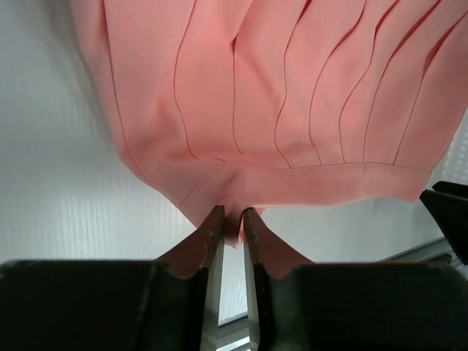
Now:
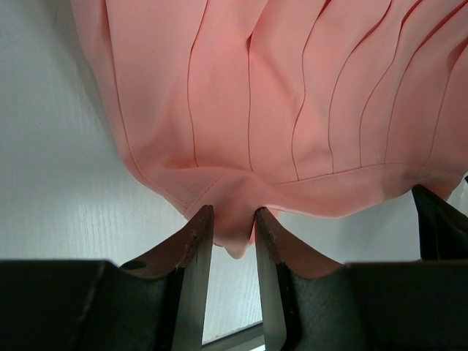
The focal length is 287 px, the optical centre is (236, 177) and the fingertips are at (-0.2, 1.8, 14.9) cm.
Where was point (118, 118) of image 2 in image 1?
[115, 113]
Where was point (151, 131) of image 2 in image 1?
[142, 125]
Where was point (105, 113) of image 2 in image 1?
[99, 108]
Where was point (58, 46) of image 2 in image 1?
[54, 43]
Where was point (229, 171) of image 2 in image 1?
[221, 164]
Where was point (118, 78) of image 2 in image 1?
[115, 74]
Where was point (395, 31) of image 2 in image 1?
[370, 36]
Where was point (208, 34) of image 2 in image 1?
[195, 37]
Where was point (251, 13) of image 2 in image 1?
[235, 18]
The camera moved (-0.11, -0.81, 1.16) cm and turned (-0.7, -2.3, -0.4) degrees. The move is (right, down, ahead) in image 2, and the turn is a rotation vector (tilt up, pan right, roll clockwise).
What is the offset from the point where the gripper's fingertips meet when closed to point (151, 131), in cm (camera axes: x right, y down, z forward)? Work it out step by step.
Match in image 1: (142, 125)
Lens distortion: small
With the camera's turn undone = (142, 125) rotated by (0.7, 2.3, 0.4) degrees = (155, 121)
Shift in y = 121 - 131 = -10 px
Pixels from centre = 121 - 177 = -56 px
Depth = (focal length * move down - pixels from centre * move ahead) / shift = (287 * (-0.81) - (-56) * 1.16) / (-10) = (-232.47 - (-64.96)) / (-10) = -167.51 / (-10) = 16.8 cm
Right of the camera = (x - centre x) * depth / focal length = (151 - 236) * 16.8 / 287 = -5.0 cm
Down from the camera = (y - centre y) * depth / focal length = (131 - 177) * 16.8 / 287 = -2.7 cm
Offset = (right, down, depth) - fingertips = (-5.0, -2.7, 16.8) - (-0.2, 1.8, 14.9) = (-4.8, -4.5, 1.9) cm
Would the fingertips close on that exact spot? no
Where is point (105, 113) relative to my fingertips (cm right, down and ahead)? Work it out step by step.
Match in image 1: (99, 108)
Lens distortion: small
With the camera's turn undone = (99, 108) rotated by (0.7, 2.3, 0.4) degrees = (113, 105)
Shift in x = 113 - 105 = 8 px, too small to triangulate
Estimated depth ~ 15.5 cm
Right of the camera = (x - centre x) * depth / focal length = (105 - 236) * 15.5 / 287 = -7.1 cm
Down from the camera = (y - centre y) * depth / focal length = (113 - 177) * 15.5 / 287 = -3.5 cm
Offset = (right, down, depth) - fingertips = (-7.1, -3.5, 15.5) - (-0.2, 1.8, 14.9) = (-6.9, -5.3, 0.6) cm
Would the fingertips close on that exact spot? no
